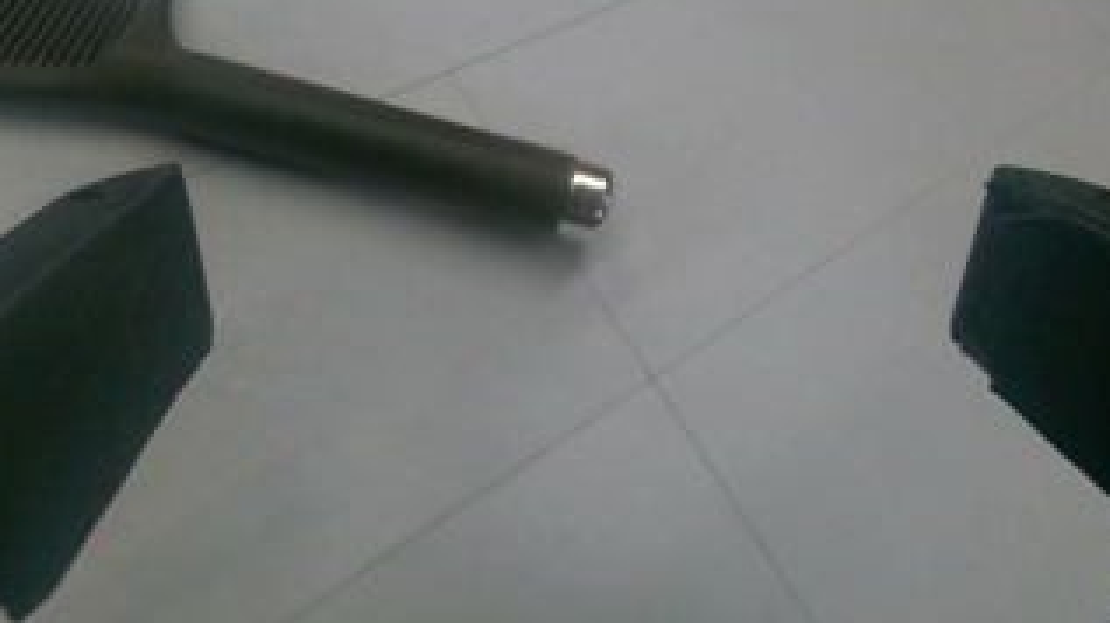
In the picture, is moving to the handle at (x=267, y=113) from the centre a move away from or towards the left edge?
towards
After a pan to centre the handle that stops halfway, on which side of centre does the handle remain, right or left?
left
